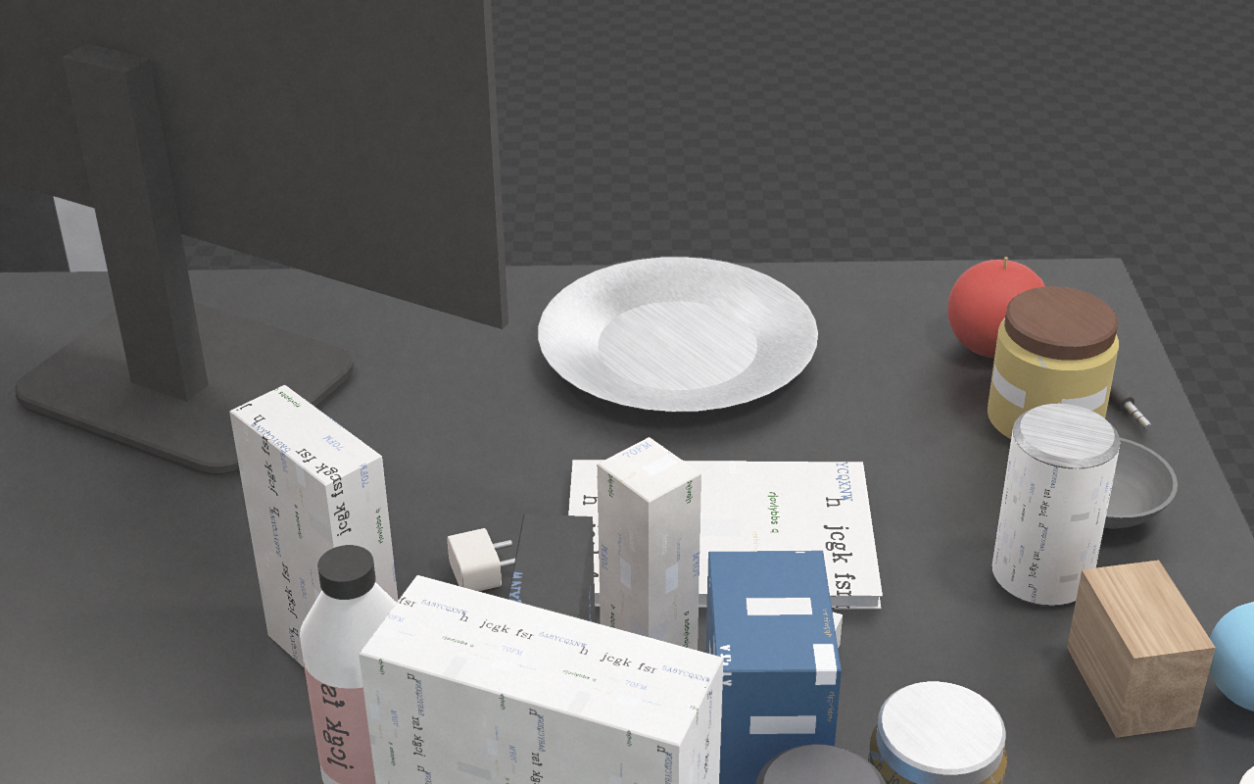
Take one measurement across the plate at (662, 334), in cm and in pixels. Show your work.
True size ≈ 22.0 cm
Endpoints: (538, 334), (817, 334)
Apparent size = 817 − 538 = 279 px
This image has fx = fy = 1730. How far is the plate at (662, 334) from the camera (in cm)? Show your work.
Depth = focal length × true size ÷ apparent size = 1730 × 22.0 ÷ 279 = 136.4 cm
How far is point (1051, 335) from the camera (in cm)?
122.0
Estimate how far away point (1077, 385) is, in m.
1.228
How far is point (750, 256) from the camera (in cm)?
326.8
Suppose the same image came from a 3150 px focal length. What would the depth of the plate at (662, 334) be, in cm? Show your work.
Depth = focal length × true size ÷ apparent size = 3150 × 22.0 ÷ 279 = 248.4 cm
